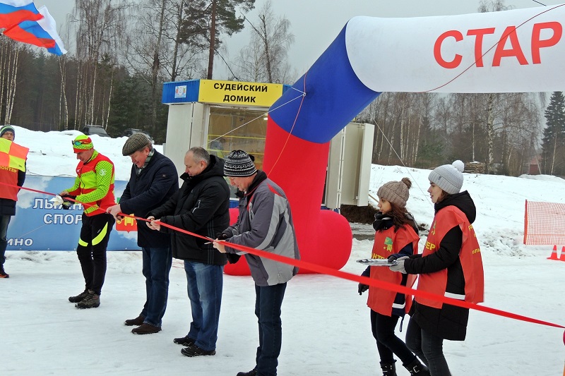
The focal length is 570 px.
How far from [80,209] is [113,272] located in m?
1.17

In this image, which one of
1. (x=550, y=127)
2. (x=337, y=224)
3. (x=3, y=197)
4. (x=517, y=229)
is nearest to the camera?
(x=3, y=197)

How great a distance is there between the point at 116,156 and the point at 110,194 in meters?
11.9

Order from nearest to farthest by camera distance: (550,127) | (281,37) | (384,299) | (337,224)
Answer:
(384,299) < (337,224) < (281,37) < (550,127)

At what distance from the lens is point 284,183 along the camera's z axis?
705 centimetres

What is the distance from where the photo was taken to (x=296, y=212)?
23.6ft

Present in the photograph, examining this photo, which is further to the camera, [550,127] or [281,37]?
[550,127]

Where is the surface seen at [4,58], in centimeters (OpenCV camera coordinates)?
(-1541, -721, 3150)

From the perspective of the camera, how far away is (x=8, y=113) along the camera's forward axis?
98.1ft

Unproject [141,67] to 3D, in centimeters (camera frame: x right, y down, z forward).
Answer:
(-793, -680, 3198)

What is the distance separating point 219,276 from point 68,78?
39451mm

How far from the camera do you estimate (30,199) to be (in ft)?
25.2

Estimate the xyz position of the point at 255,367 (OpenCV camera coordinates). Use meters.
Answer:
(-0.19, 1.28, 4.04)

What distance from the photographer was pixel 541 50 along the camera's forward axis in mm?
4559

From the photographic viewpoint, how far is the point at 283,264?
12.4 ft

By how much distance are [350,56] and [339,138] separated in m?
3.67

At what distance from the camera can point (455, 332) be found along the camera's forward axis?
3252 mm

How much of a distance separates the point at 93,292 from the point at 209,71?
73.3 feet

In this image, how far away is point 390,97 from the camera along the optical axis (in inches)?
1521

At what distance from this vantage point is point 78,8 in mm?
31969

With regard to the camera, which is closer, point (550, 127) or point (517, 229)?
point (517, 229)

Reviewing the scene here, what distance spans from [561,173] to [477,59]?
44.3 metres

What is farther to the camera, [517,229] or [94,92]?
[94,92]
